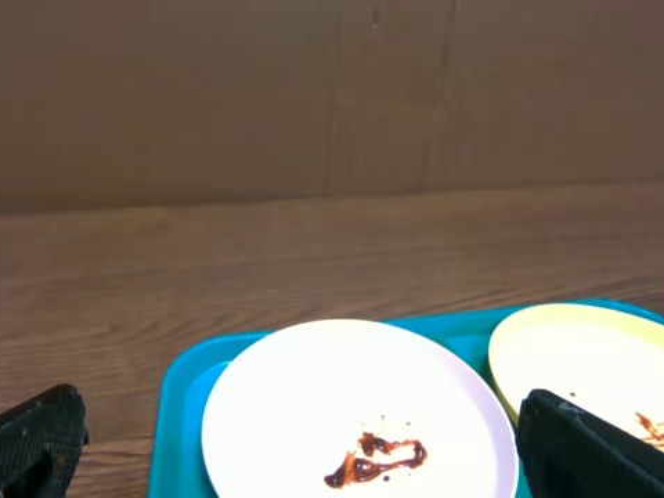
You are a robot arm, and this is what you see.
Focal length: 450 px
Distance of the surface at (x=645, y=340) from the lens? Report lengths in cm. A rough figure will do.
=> Roughly 37cm.
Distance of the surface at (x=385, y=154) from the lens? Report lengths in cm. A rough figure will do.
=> Roughly 63cm.
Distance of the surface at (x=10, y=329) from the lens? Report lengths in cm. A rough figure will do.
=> Roughly 36cm.
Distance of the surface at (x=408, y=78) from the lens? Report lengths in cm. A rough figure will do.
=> Roughly 58cm.
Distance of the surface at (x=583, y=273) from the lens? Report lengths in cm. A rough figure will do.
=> Roughly 49cm.
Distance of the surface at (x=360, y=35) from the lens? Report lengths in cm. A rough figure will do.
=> Roughly 54cm.
